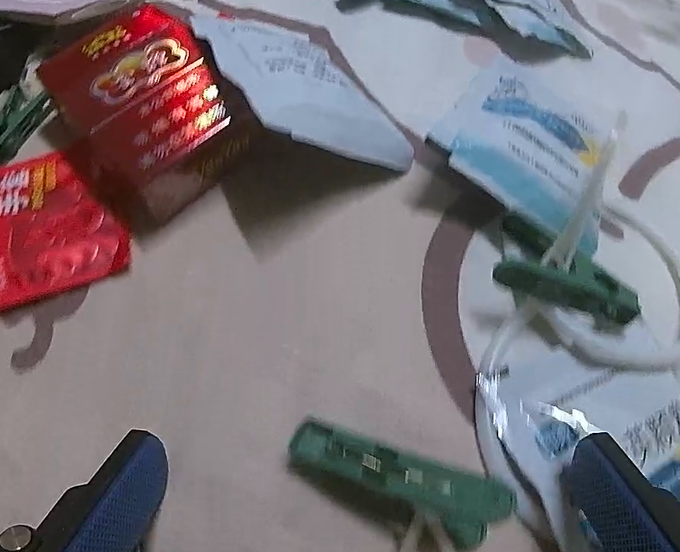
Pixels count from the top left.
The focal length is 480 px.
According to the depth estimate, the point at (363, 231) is 14.8 cm from the camera.
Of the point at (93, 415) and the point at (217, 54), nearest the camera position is the point at (93, 415).
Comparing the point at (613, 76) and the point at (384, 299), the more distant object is the point at (613, 76).
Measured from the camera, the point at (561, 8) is 24.3 cm away.
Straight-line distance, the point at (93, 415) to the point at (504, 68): 20.6 cm.
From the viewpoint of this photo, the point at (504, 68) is 19.1 cm away.
